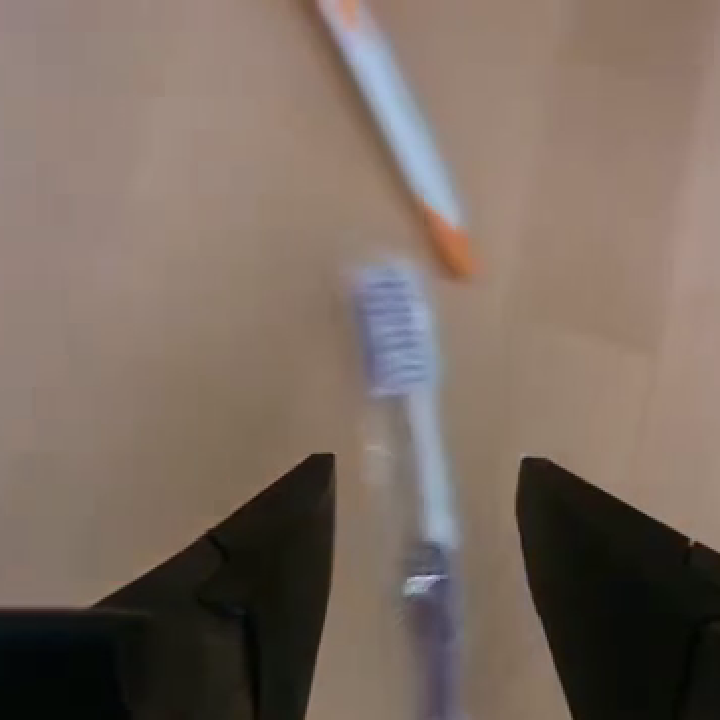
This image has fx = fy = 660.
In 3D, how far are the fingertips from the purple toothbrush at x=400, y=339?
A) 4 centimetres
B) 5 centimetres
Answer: B
